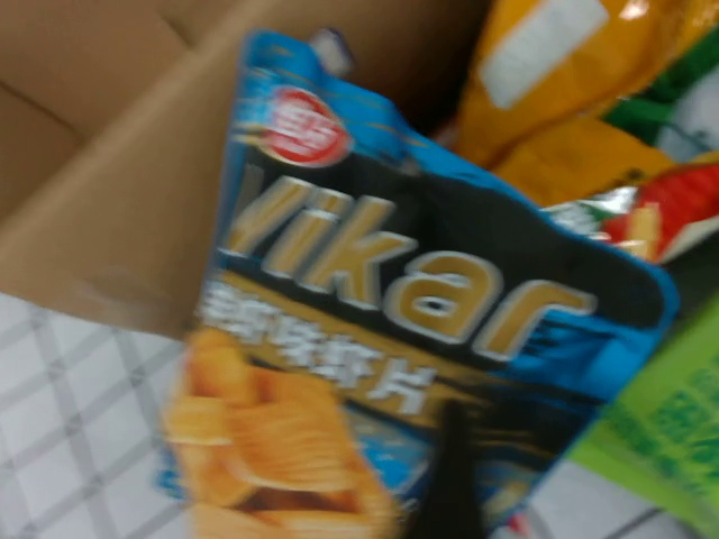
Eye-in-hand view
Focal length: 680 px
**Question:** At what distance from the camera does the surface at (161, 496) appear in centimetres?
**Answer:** 36.0 centimetres

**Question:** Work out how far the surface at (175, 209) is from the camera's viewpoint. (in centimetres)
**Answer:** 26.4 centimetres

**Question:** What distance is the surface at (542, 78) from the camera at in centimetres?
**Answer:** 20.5 centimetres

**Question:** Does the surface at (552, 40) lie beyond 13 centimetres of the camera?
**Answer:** yes

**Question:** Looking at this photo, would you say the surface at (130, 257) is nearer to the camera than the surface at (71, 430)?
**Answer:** yes

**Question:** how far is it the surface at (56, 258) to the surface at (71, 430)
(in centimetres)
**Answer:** 18.8 centimetres

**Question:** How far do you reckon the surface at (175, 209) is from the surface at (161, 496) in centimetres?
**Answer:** 17.4 centimetres

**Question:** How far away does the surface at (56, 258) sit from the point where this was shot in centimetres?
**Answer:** 25.0 centimetres

